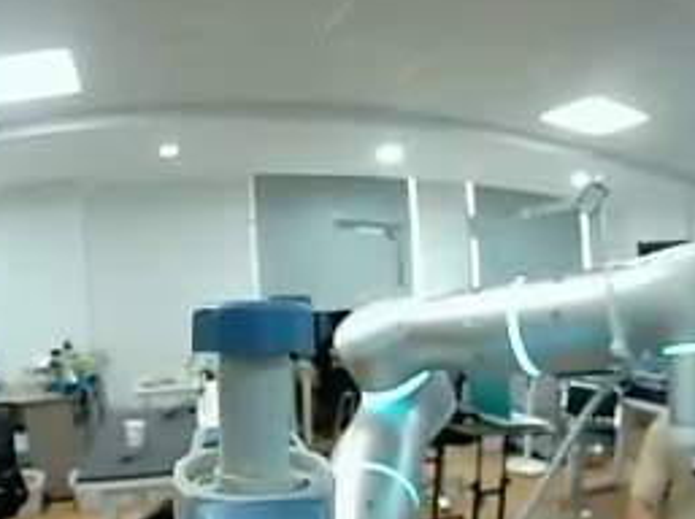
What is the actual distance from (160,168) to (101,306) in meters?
1.363

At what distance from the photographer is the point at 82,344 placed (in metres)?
4.767

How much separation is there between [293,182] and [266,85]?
84.44 inches

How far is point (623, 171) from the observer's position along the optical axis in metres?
5.060

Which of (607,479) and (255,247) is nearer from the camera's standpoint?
(607,479)

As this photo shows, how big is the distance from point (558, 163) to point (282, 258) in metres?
2.798

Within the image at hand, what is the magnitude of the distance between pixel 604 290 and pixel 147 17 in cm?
254.2

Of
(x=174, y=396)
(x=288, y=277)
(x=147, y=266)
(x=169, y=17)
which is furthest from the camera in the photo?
(x=288, y=277)

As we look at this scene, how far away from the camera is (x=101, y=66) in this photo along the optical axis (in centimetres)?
287.1

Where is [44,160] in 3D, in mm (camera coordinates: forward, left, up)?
(4001, 2247, 902)

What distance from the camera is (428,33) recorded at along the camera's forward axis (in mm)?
2921

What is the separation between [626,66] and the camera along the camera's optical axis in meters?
3.058

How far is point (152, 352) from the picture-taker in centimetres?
496.9

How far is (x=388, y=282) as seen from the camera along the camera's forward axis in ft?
19.434

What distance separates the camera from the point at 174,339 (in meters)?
5.057

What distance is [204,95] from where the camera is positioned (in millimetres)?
3619

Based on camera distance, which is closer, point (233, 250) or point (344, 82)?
point (344, 82)

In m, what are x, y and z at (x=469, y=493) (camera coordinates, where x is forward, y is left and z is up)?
(3.419, -0.818, -1.445)

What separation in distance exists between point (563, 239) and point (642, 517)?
5.401 m

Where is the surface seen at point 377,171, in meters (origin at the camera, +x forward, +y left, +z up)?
(5.701, -0.307, 0.884)

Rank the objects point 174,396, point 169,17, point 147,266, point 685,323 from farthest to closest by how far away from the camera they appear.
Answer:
point 147,266
point 174,396
point 169,17
point 685,323

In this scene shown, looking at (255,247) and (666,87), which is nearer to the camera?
(666,87)

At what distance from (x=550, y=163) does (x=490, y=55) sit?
2.291m
